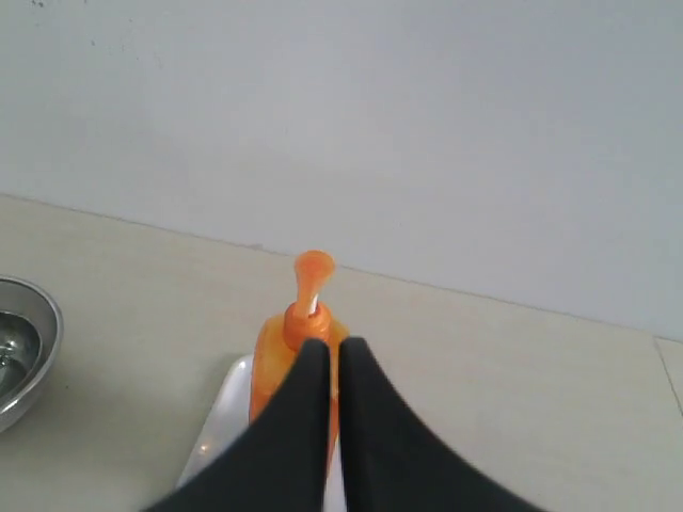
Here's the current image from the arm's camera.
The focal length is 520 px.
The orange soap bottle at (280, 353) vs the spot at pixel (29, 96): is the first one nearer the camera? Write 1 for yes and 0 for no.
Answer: 1
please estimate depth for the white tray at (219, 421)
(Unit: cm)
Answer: The camera is 57.9 centimeters from the white tray at (219, 421).
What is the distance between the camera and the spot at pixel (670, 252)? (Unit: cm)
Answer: Roughly 66.8 centimeters from the viewpoint.
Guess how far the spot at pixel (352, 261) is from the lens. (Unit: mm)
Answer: I'd estimate 790 millimeters.
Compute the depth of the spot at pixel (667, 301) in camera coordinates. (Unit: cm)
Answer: Maybe 71.4 centimeters.
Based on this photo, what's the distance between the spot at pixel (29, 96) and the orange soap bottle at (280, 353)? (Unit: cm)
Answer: I get 58.1 centimeters.
